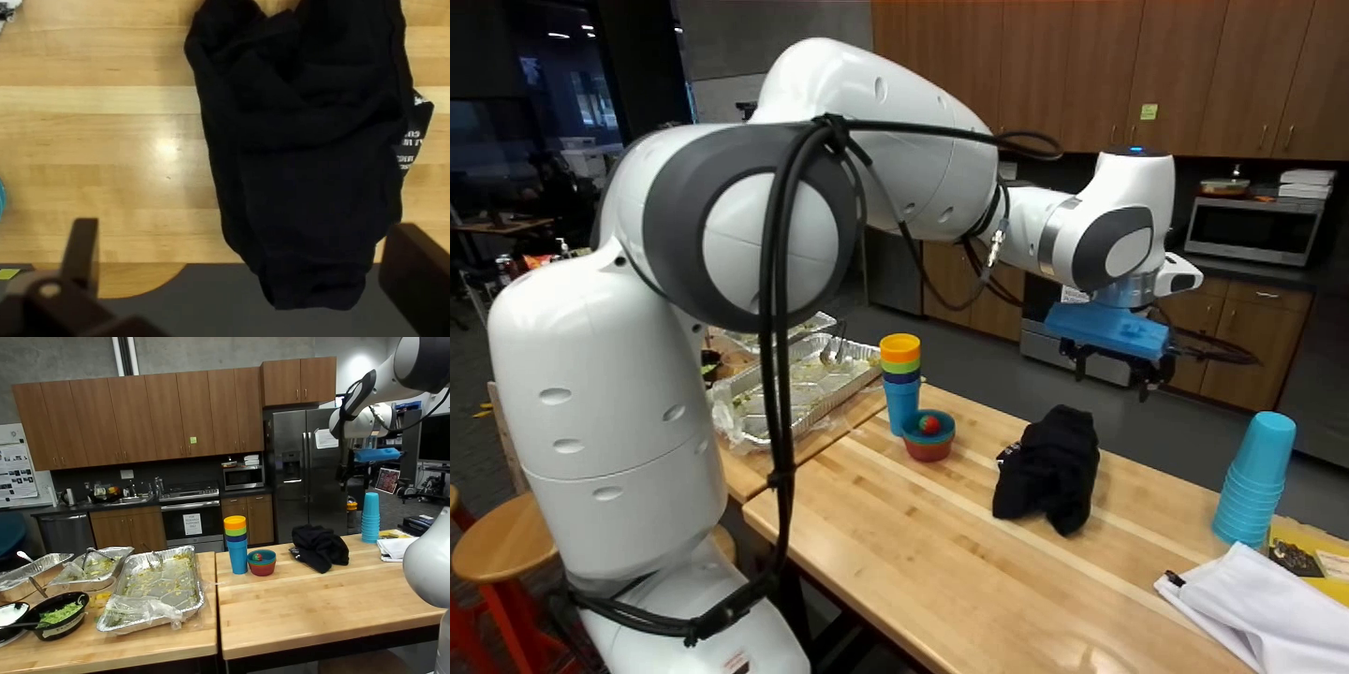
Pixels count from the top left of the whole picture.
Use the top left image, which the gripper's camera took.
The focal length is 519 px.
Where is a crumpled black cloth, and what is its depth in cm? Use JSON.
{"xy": [303, 128], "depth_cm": 34.5}
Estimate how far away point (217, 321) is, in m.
1.836
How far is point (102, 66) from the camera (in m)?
0.445
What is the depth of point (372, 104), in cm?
35.6
